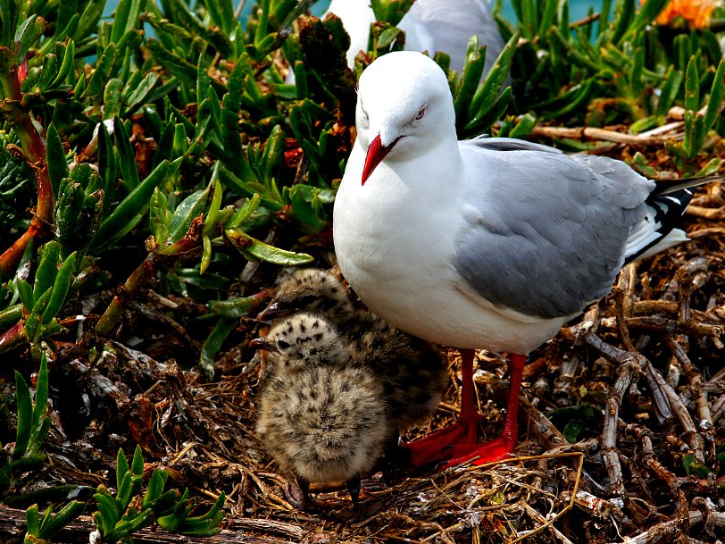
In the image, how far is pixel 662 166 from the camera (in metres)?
4.91

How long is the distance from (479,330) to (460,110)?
4.32ft

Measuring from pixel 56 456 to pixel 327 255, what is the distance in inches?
62.1

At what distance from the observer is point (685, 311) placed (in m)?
4.23

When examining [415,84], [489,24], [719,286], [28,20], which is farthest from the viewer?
[489,24]

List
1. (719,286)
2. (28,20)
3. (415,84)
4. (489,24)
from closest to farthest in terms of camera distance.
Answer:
(415,84)
(28,20)
(719,286)
(489,24)

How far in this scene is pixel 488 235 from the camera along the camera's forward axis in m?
3.29

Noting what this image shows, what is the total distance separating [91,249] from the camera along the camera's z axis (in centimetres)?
354

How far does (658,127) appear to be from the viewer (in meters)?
5.05

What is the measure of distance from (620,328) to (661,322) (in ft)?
0.65

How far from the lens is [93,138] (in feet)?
13.5

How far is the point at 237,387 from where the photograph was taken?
13.4 feet

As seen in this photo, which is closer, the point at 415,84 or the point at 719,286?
the point at 415,84

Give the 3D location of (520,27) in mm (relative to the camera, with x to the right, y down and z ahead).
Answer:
(935, -1452, 5604)

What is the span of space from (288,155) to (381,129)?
5.31 ft

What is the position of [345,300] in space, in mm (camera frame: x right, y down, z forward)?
(-74, 122, 4037)

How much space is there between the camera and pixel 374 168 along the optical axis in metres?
3.04

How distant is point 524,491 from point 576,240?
95cm

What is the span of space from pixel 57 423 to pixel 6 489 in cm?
43

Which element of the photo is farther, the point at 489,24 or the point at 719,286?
the point at 489,24

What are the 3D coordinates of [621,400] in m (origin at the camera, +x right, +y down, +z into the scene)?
(1.08, 0.53, 3.91)

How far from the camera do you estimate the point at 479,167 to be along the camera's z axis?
3.46 m

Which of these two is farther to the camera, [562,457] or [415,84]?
[562,457]
